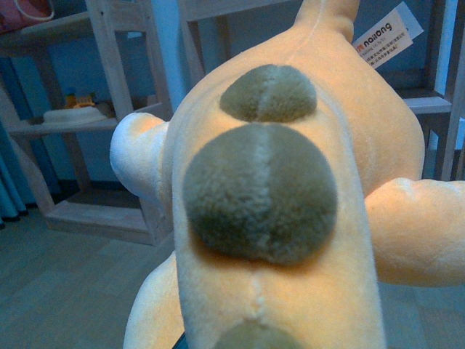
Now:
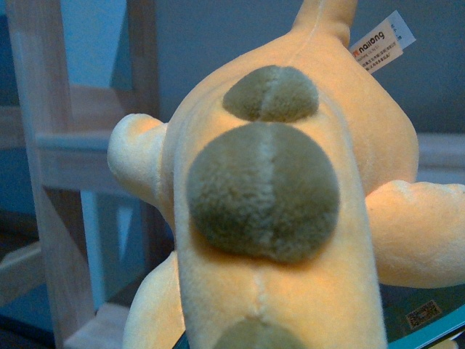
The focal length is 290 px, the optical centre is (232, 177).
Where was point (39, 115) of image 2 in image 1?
out of view
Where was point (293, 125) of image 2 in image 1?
moved
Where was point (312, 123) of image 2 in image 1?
moved
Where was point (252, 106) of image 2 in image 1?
moved
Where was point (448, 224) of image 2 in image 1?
moved
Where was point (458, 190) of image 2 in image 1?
moved
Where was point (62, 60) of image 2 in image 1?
out of view
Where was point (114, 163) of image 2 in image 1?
moved
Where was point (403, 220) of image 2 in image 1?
moved
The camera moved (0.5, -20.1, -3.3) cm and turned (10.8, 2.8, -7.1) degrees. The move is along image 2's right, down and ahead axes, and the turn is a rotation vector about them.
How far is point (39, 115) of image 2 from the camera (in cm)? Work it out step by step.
Same point in image 1: out of view, so can't triangulate
Depth by eye ≈ 40.7 cm
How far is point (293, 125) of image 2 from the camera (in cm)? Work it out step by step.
Same point in image 1: it moved, so can't triangulate
Depth by eye ≈ 6.4 cm
